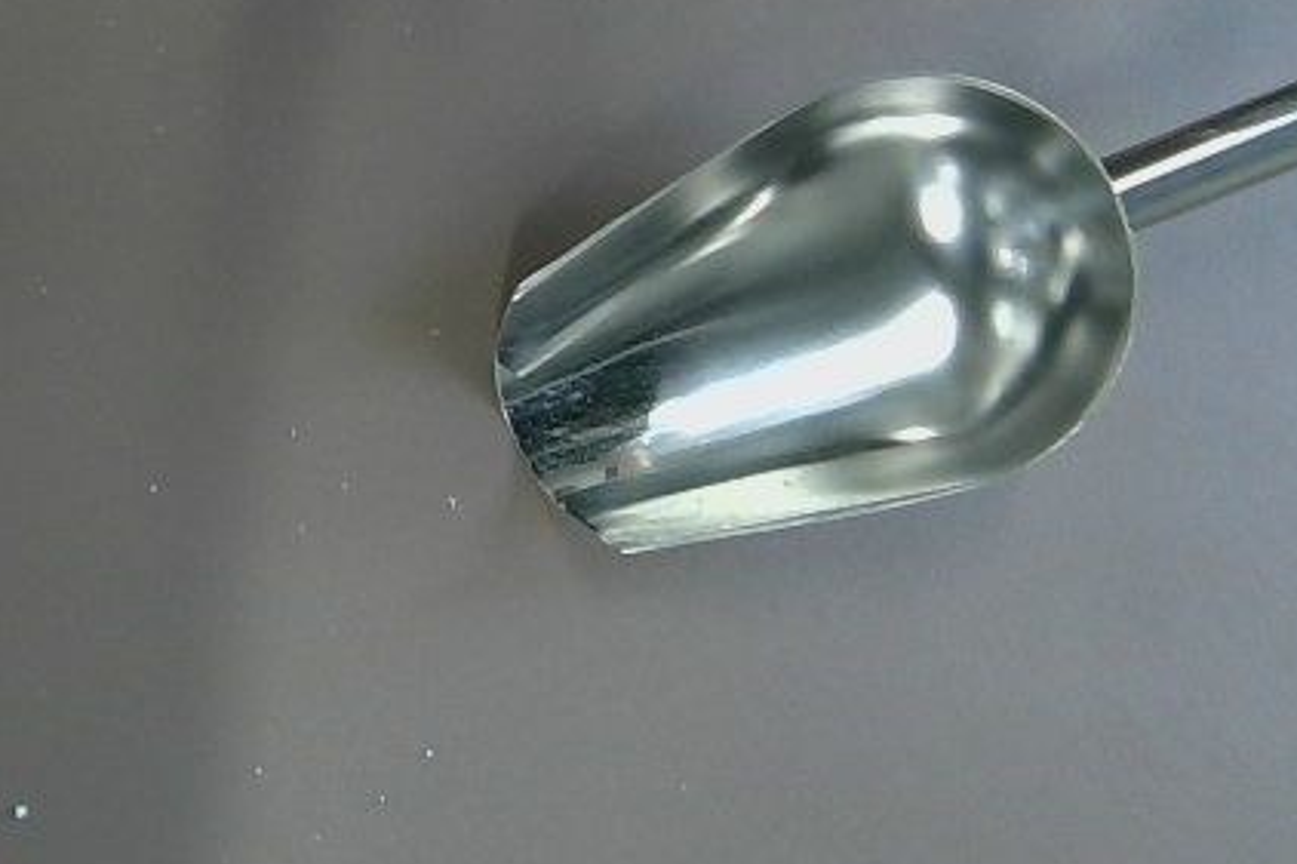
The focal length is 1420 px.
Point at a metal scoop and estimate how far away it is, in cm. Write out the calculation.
Pixel: (843, 309)
Edge pixels: (932, 77), (1010, 469)
Size in the image = sqrt((1010 - 932)^2 + (469 - 77)^2) = 400 px
True size: about 9.6 cm
Distance from the camera = focal length * true size / size in the image = 1420 * 9.6 / 400 = 34.1 cm
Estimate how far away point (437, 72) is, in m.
0.362
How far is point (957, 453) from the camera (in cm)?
34.4
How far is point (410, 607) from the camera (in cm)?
35.8
